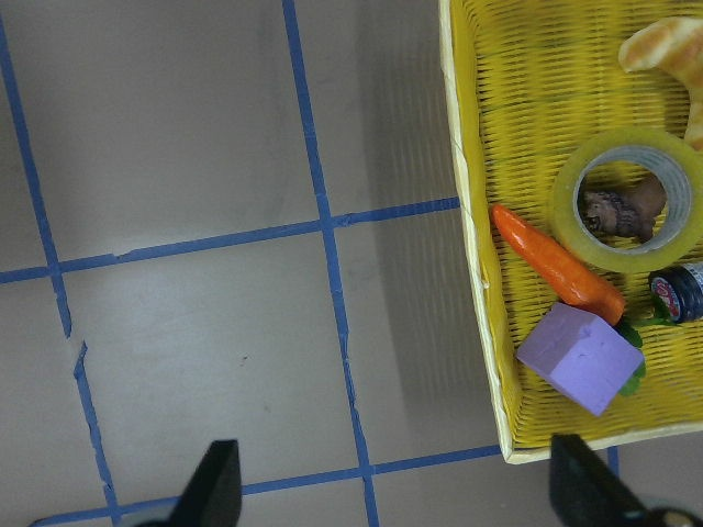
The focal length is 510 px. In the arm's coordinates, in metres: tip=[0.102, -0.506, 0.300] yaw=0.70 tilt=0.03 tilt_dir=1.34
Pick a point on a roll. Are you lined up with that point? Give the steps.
Roll: pixel (650, 148)
Where the gripper would land: (361, 302)
Gap right in the image ≈ 0.215 m
Gap up in the image ≈ 0.120 m
Image right, in the arm's axes = (cos(yaw), sin(yaw)) = (cos(0.70), sin(0.70)) = (0.765, 0.644)
Image up, in the arm's axes = (-sin(yaw), cos(yaw)) = (-0.644, 0.765)
Move = gap right × image right + gap up × image up = 0.215 × (0.765, 0.644) + 0.120 × (-0.644, 0.765) = (0.087, 0.230) m
Goal = tip + move = (0.102, -0.506) + (0.087, 0.230) = (0.189, -0.276) m
Distance to move = √(0.087² + 0.230²) = 0.246 m
Lined up (within 0.02 m)? 0.246 ≥ 0.02, so no
